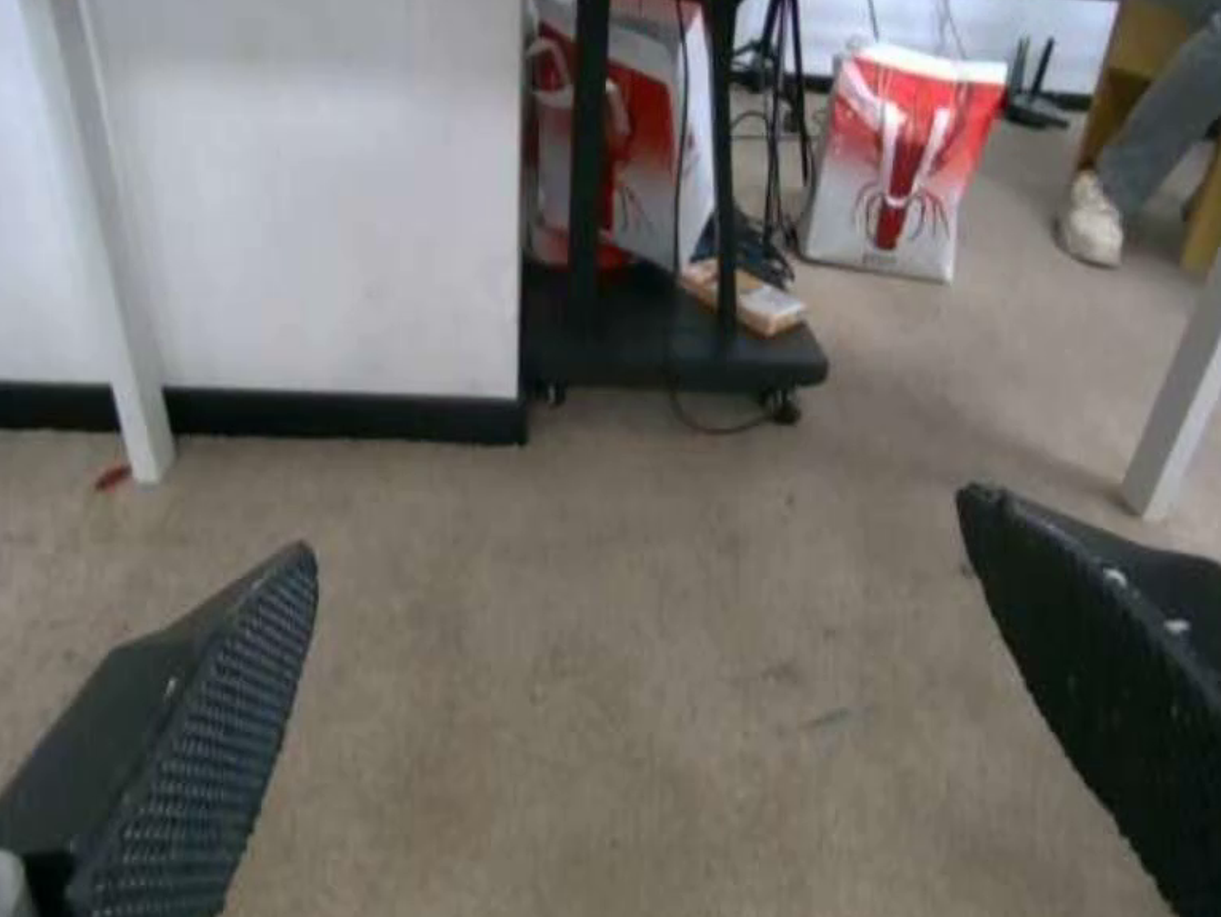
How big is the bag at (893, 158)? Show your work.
True size ≈ 27.1 cm
Edges: (820, 143), (972, 175)
Apparent size = √((972 − 820)² + (175 − 143)²) = 155 px
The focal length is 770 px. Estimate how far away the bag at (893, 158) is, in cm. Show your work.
Distance from the camera = focal length × true size ÷ apparent size = 770 × 27.1 ÷ 155 = 134.6 cm
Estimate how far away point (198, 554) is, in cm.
80.1
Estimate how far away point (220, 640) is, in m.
0.089
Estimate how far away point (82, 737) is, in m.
0.078
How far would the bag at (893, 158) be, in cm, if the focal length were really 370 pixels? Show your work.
Distance from the camera = focal length × true size ÷ apparent size = 370 × 27.1 ÷ 155 = 64.7 cm
